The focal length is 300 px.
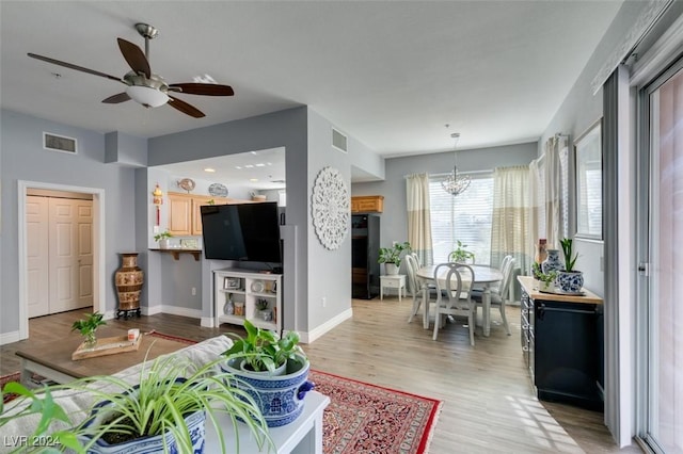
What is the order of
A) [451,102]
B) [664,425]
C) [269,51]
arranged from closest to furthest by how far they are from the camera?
[664,425] → [269,51] → [451,102]

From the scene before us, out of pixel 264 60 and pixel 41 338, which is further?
pixel 41 338

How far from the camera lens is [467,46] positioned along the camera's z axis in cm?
246

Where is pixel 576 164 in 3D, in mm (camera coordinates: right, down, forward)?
(2338, -620, 3002)

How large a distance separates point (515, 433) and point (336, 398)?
1263 mm

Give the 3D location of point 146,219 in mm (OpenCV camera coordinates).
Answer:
(-3107, -128, 4820)

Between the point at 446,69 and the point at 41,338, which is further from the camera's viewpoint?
the point at 41,338

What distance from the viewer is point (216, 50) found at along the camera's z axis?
250 centimetres

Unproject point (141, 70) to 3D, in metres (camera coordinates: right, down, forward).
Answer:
(-1.36, -1.07, 2.06)

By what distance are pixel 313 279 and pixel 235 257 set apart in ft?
3.72

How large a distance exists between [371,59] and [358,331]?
10.2ft

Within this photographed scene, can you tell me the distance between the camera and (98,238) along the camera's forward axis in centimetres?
451

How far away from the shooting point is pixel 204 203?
679 cm

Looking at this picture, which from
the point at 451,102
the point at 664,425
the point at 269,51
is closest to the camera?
the point at 664,425

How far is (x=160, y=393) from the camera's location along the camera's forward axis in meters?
0.70

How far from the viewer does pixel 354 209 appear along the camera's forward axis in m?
6.24

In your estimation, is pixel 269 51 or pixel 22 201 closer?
pixel 269 51

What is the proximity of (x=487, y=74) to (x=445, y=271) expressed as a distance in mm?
2334

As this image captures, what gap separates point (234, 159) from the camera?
441cm

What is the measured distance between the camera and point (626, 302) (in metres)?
1.89

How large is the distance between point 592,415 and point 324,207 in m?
3.11

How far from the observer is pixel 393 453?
6.05ft

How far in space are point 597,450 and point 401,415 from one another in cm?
118
